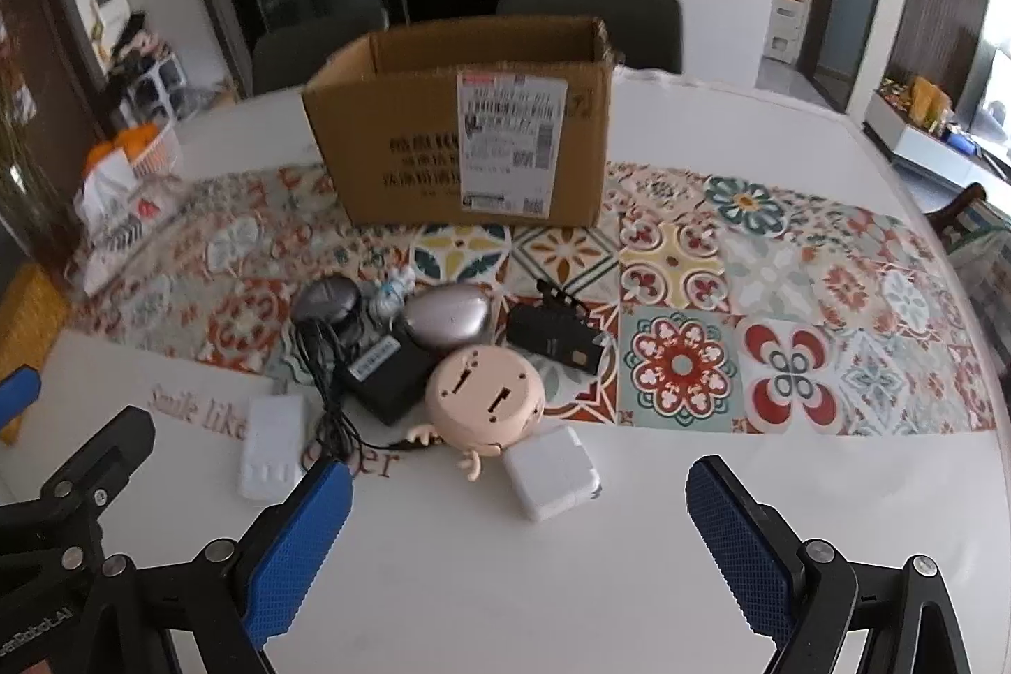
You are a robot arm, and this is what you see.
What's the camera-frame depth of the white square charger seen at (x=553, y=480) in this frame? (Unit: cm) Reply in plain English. Seen from the camera, the white square charger seen at (x=553, y=480) lies at a depth of 22.8 cm.
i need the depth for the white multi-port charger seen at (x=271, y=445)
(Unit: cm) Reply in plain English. Along the camera's viewing axis, the white multi-port charger seen at (x=271, y=445) is 25.9 cm out.
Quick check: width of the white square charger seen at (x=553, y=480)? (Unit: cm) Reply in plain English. The white square charger seen at (x=553, y=480) measures 4.6 cm across.
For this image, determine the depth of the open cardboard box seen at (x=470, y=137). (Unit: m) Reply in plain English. The distance from the camera to the open cardboard box seen at (x=470, y=137) is 0.296 m.
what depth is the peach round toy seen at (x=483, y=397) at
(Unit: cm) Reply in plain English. The range from the camera to the peach round toy seen at (x=483, y=397) is 25.1 cm.
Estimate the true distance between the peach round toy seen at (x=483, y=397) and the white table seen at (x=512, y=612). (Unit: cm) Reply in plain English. The distance separating the peach round toy seen at (x=483, y=397) and the white table seen at (x=512, y=612) is roughly 13.1 cm.
